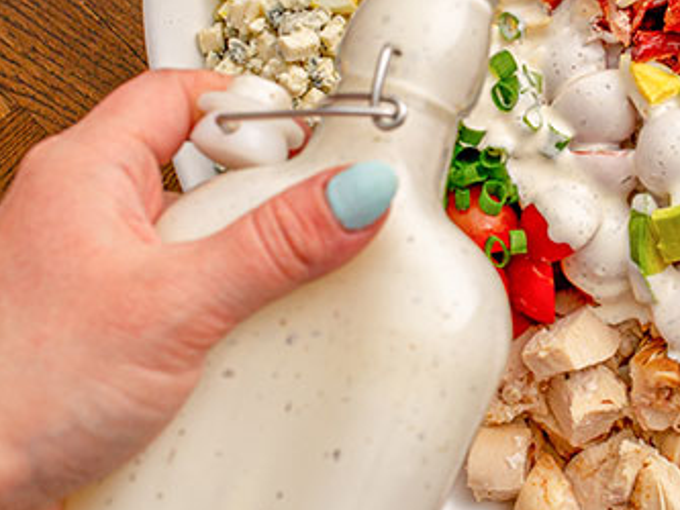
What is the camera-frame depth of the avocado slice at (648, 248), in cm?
63.1
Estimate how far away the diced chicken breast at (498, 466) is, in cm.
65.0
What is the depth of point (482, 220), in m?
0.634
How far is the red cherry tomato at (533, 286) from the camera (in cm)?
64.3
